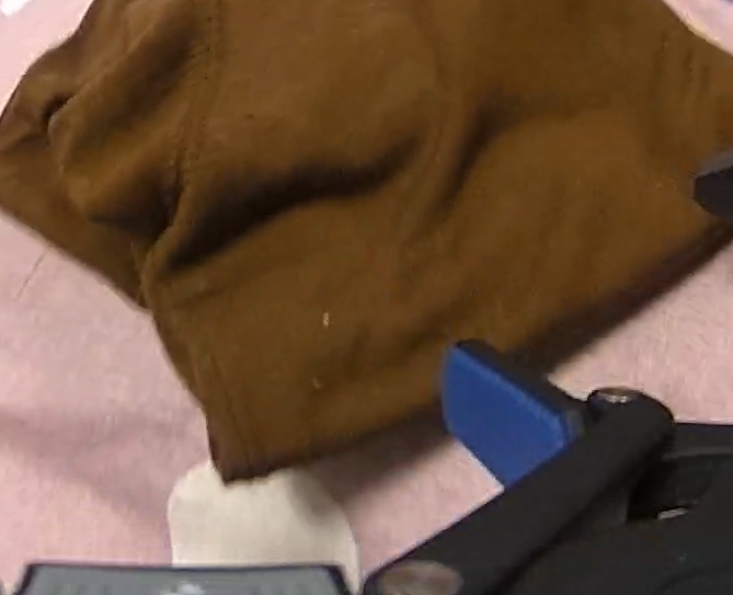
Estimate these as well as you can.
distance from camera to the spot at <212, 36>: 306 millimetres
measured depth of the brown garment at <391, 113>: 290 millimetres
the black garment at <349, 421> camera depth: No black garment in view
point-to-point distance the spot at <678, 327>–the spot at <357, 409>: 116 millimetres
